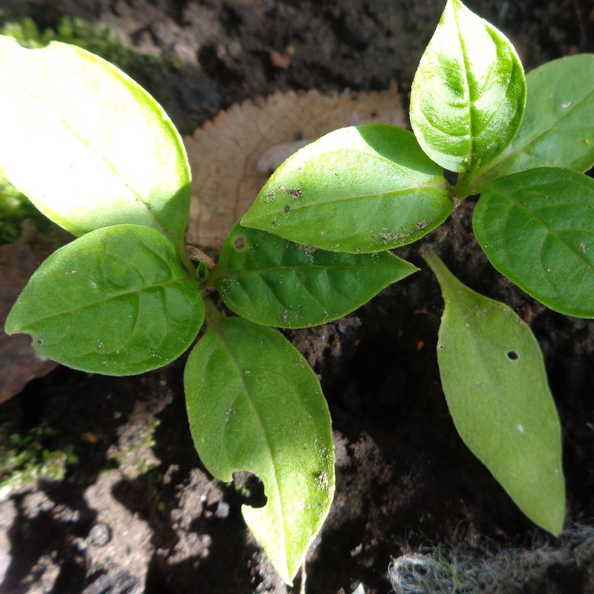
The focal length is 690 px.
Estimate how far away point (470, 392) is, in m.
0.110
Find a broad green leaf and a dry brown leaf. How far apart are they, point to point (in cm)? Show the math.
Broad green leaf: at (501, 398), depth ≈ 10.9 cm
Dry brown leaf: at (254, 138), depth ≈ 13.2 cm
Gap across the image ≈ 6.1 cm
Depth gap = 13.2 − 10.9 = 2.3 cm
Total distance = √(gap across the image² + depth gap²) = √(6.1² + 2.3²) = 6.5 cm
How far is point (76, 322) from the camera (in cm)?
9.1
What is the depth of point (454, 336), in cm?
11.3
